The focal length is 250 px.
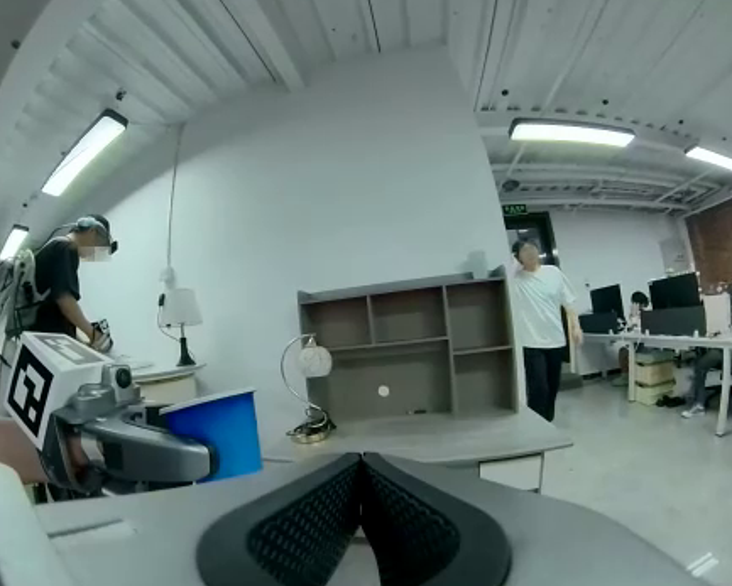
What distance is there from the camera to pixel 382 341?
1.140 m

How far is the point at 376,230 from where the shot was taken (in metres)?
1.230

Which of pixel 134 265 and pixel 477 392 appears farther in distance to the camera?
pixel 134 265

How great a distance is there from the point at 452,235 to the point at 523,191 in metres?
3.218

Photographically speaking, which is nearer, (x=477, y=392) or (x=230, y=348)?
(x=477, y=392)

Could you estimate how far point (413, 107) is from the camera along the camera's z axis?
1311 mm

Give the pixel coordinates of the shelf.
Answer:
(408, 348)

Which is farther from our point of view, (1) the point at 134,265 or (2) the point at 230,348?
(1) the point at 134,265

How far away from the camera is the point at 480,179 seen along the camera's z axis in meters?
1.177

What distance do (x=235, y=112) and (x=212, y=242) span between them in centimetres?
101.3

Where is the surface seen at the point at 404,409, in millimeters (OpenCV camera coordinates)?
(180, 530, 1079)

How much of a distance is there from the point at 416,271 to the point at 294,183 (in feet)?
2.697

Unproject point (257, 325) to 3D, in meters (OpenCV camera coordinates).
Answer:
(-0.569, 0.159, 1.275)

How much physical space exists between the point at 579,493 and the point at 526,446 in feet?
3.790

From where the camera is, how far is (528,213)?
12.215 ft

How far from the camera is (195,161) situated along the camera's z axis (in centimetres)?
157.4

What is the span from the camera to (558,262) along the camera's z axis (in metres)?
3.460

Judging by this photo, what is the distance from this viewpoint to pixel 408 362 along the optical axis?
1.110 meters
